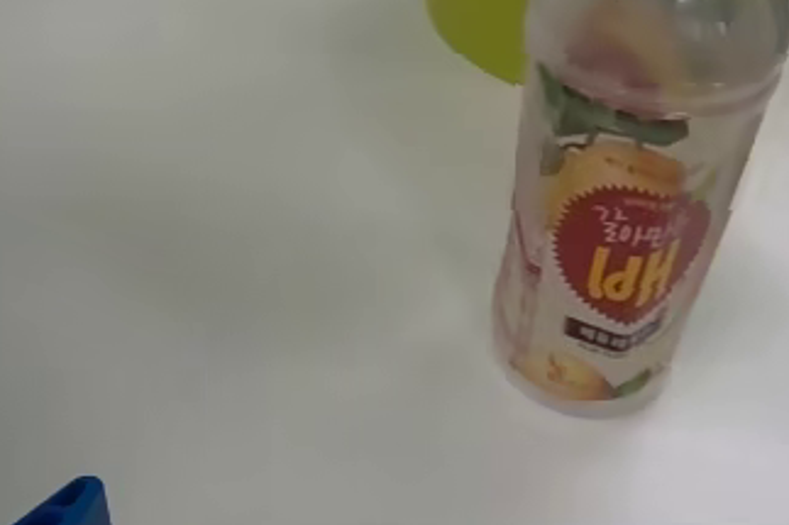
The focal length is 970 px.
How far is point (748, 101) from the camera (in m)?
0.236
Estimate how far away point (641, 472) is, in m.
0.326
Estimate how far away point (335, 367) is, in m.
0.348
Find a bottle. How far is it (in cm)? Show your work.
Pixel: (653, 59)
Edges: (526, 35), (761, 119)
Apparent span = sqrt((761 - 526)^2 + (119 - 35)^2) = 250 px
True span: about 6.3 cm
Distance from the camera = focal length * true span / apparent span = 970 * 6.3 / 250 = 24.4 cm
